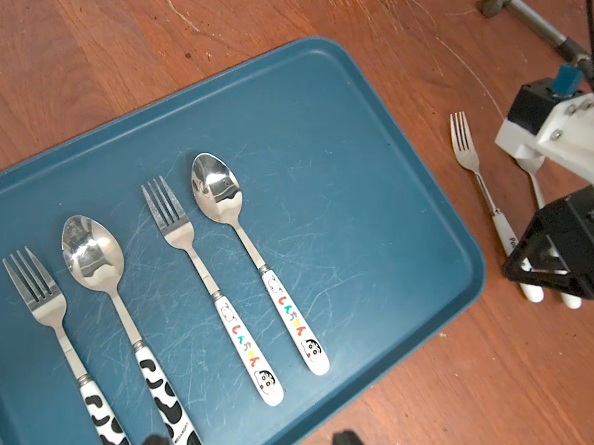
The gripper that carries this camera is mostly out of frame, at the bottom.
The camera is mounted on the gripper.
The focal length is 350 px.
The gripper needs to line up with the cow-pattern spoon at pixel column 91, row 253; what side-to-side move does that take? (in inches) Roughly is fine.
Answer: left 5
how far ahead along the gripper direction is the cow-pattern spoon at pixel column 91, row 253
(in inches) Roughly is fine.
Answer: 6
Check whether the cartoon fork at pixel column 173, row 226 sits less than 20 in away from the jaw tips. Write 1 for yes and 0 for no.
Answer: 1
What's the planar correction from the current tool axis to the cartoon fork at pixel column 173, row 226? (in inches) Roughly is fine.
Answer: left 3, down 1
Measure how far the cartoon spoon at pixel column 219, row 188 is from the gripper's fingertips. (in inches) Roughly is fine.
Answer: 8
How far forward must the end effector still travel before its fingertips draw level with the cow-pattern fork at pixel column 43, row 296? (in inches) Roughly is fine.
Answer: 6
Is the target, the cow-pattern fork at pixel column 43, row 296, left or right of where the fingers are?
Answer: left
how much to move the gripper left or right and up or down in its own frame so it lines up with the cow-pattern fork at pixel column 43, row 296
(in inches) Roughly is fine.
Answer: left 6, down 2
